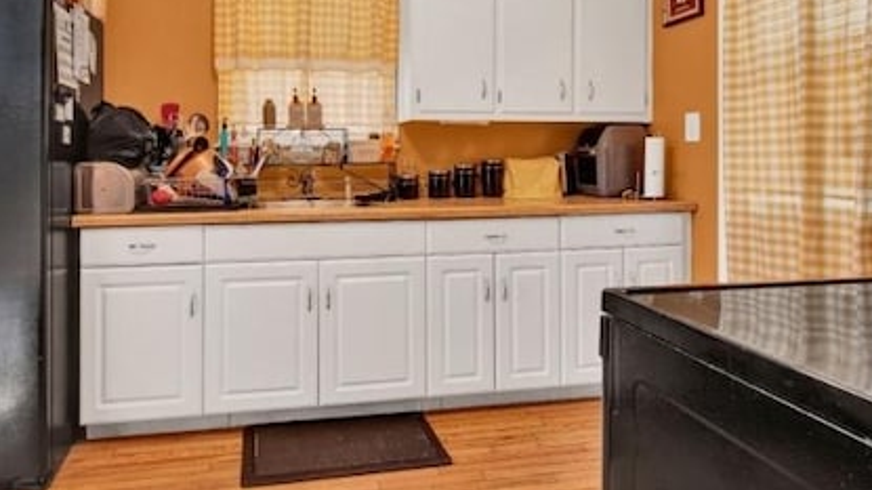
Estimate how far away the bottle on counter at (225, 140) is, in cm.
333.0
